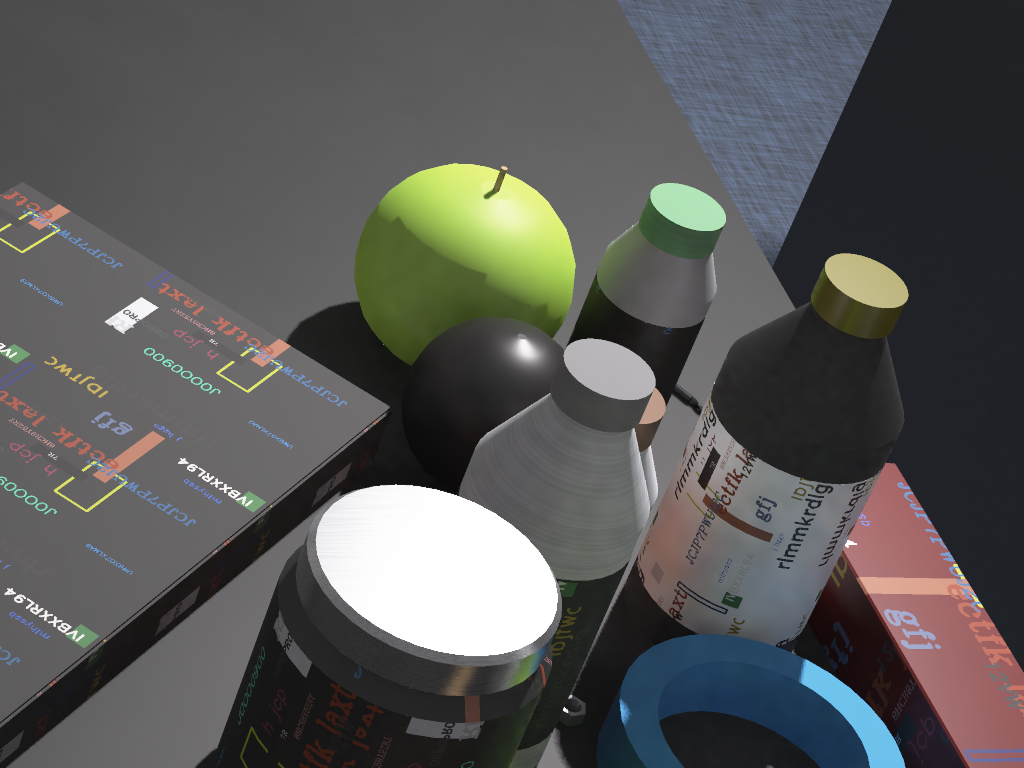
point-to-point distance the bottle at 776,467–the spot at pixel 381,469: 162 mm.
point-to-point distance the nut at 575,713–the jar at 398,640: 242 mm.
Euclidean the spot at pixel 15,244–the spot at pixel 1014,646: 795 mm.
